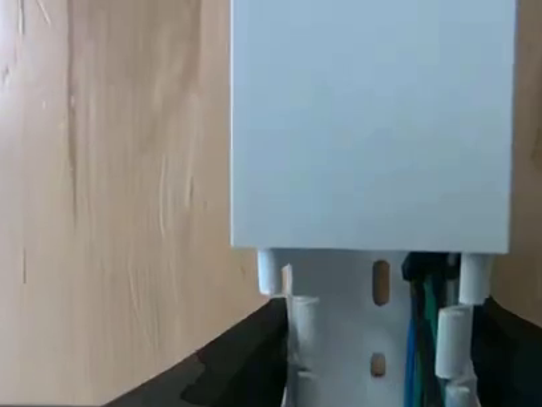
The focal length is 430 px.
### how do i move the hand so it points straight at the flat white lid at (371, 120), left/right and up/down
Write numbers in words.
zero centimetres left / five centimetres up

